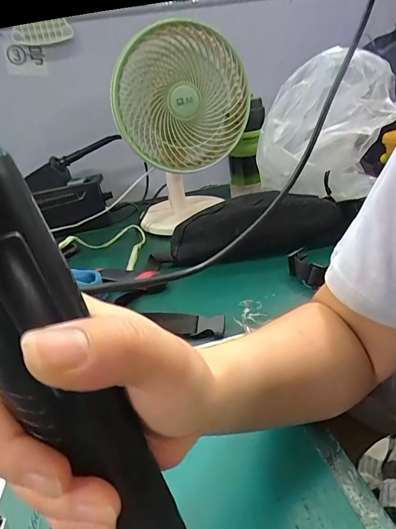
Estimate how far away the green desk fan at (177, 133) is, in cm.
67.6
